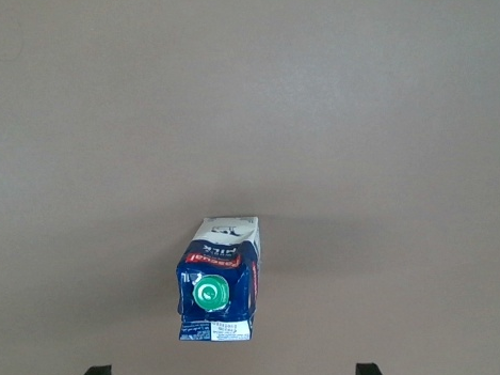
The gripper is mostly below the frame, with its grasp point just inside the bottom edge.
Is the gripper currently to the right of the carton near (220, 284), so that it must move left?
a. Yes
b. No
a
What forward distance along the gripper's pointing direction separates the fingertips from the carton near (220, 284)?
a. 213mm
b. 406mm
a
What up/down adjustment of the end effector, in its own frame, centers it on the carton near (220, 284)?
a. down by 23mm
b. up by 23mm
a
